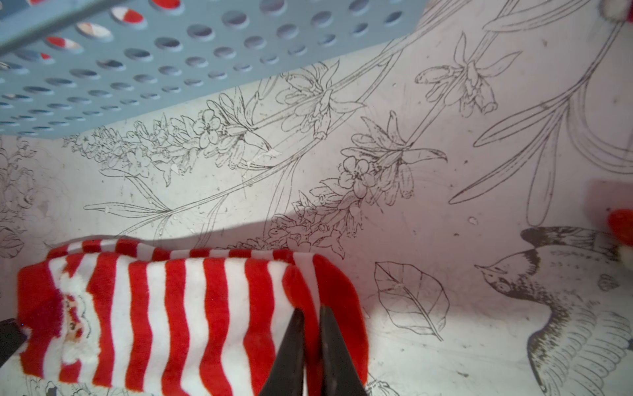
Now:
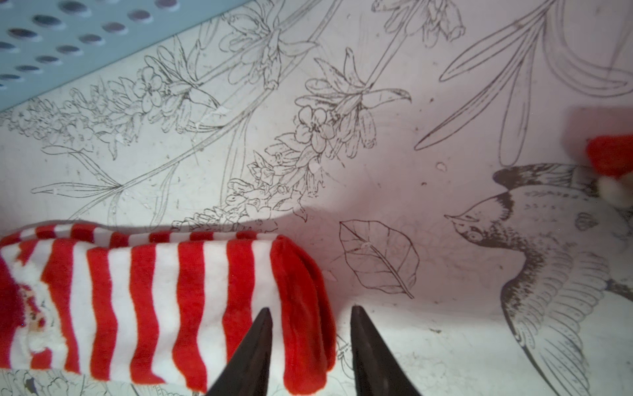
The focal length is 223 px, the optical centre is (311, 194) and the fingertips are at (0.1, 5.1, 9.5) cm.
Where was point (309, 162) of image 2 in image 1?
[350, 205]
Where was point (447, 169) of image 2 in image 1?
[478, 223]
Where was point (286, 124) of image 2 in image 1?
[331, 170]
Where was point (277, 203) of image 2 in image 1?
[317, 240]
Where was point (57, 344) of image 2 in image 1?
[89, 356]
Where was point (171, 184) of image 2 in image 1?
[218, 213]
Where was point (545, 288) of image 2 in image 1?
[570, 342]
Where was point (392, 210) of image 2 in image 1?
[425, 256]
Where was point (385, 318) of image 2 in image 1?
[413, 358]
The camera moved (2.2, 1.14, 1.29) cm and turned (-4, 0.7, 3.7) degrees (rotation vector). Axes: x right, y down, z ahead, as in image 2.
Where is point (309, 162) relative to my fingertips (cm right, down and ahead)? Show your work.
Match in image 1: (350, 205)
Lens distortion: small
Corrected for the turn = (350, 205) rotated by (4, -0.7, -3.7) degrees = (347, 187)
Parallax in x = 347 - 309 = 38 px
Pixels from centre = 347 - 311 = 36 px
Depth = (focal length * move right - pixels from centre * move ahead) / parallax = (223 * 2.2 - 36 * 1.29) / 38 = (490.6 - 46.44) / 38 = 444.16 / 38 = 11.7 cm
Right of the camera = (x - centre x) * depth / focal length = (309 - 311) * 11.7 / 223 = -0.1 cm
Down from the camera = (y - centre y) * depth / focal length = (162 - 194) * 11.7 / 223 = -1.7 cm
From the fingertips = (right, down, depth) - fingertips = (-0.1, -1.7, 11.7) - (0.1, 5.1, 9.5) = (-0.2, -6.8, 2.2) cm
Would closing now pinch that exact spot? no
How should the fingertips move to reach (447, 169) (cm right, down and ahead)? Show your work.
Match in image 1: (478, 223)
Lens distortion: small, but non-square pixels can throw off triangulation
Depth: about 10.3 cm
Right of the camera = (x - centre x) * depth / focal length = (447 - 311) * 10.3 / 223 = 6.3 cm
Down from the camera = (y - centre y) * depth / focal length = (169 - 194) * 10.3 / 223 = -1.2 cm
From the fingertips = (right, down, depth) - fingertips = (6.3, -1.2, 10.3) - (0.1, 5.1, 9.5) = (6.2, -6.3, 0.8) cm
Would closing now pinch that exact spot? no
